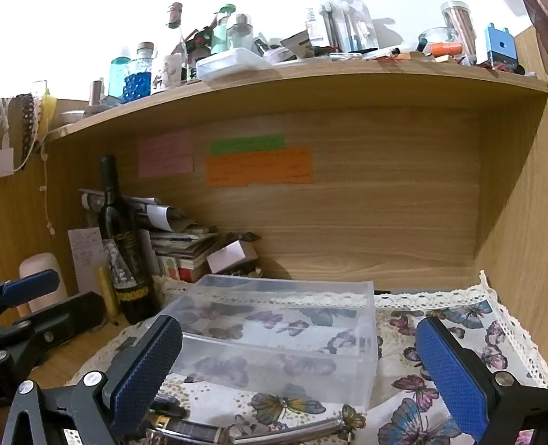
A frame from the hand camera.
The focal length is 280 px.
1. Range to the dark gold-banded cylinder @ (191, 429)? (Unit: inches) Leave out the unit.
8.1
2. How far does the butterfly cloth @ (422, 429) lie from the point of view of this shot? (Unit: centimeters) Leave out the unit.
18.2
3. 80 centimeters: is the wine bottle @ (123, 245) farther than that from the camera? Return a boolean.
False
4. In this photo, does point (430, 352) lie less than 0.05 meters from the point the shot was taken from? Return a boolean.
False
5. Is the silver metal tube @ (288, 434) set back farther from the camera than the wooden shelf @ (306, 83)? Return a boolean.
False
